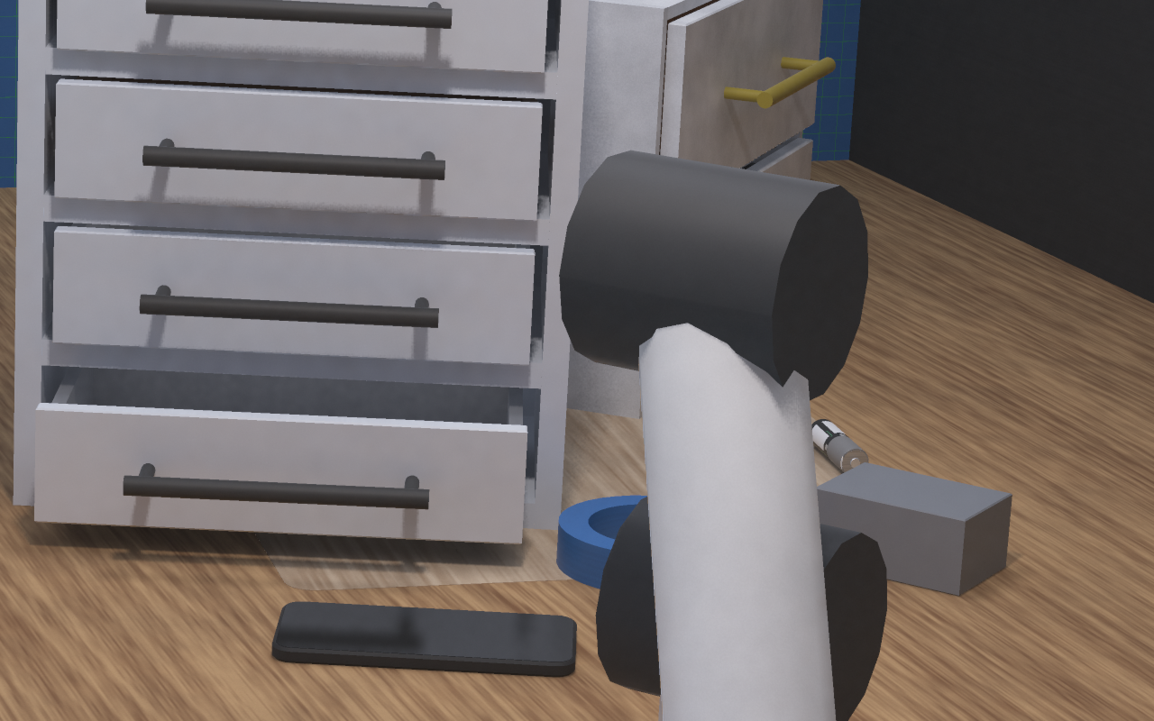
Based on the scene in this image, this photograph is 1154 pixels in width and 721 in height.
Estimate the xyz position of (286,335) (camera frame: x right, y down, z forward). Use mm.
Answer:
(-164, -14, 1953)

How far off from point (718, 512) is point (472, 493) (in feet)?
1.799

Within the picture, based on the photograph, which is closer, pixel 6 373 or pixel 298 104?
pixel 298 104

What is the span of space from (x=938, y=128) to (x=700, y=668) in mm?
1603

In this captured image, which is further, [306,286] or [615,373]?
[615,373]

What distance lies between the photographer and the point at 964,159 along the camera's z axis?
2.872 meters

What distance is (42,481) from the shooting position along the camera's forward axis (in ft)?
6.242

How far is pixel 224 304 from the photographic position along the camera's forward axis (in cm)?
191.3

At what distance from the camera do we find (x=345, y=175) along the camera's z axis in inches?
74.68

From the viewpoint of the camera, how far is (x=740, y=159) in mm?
2328

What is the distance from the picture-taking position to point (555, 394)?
6.485 feet

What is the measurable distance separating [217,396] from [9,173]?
75.7 centimetres

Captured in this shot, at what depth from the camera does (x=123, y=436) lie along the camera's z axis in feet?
6.222

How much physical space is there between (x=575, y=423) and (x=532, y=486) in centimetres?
19.2

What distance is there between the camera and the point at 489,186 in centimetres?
193.2

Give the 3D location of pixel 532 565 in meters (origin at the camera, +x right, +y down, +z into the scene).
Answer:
(-0.025, 0.115, 1.934)

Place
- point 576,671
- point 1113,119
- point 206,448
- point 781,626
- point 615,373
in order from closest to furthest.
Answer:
point 781,626, point 576,671, point 206,448, point 615,373, point 1113,119
